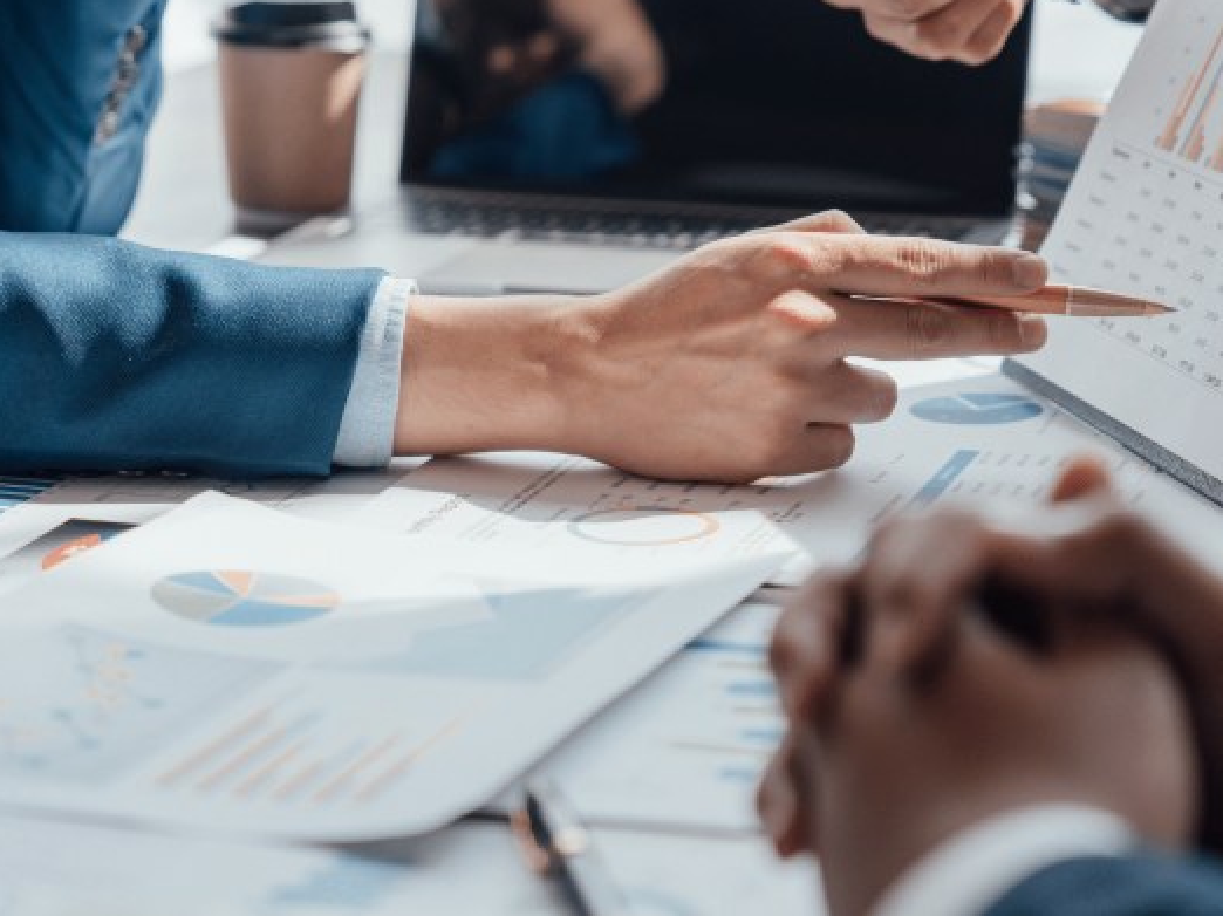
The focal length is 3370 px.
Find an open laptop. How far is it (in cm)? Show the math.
Position in the image: (659, 40)
Edges: (265, 258), (1025, 19)
Apparent size = √((1025 − 265)² + (258 − 19)²) = 797 px
Physical size ≈ 35.3 cm
Depth = focal length × physical size / apparent size = 3370 × 35.3 / 797 = 149.3 cm
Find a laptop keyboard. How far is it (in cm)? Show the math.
Position in the image: (631, 226)
Edges: (411, 221), (973, 226)
Apparent size = √((973 − 411)² + (226 − 221)²) = 562 px
Physical size ≈ 24.3 cm
Depth = focal length × physical size / apparent size = 3370 × 24.3 / 562 = 145.7 cm
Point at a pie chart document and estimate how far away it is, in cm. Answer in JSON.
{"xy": [258, 678], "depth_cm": 97.3}
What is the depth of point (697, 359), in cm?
113.4
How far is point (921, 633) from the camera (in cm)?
83.0
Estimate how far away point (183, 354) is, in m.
1.139
